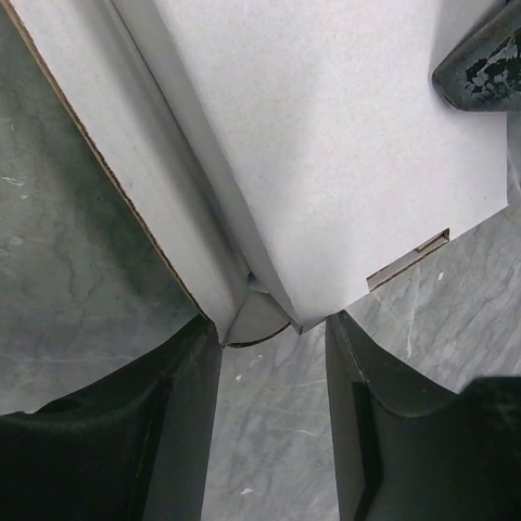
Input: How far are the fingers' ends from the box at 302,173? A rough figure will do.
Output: approx. 2 inches
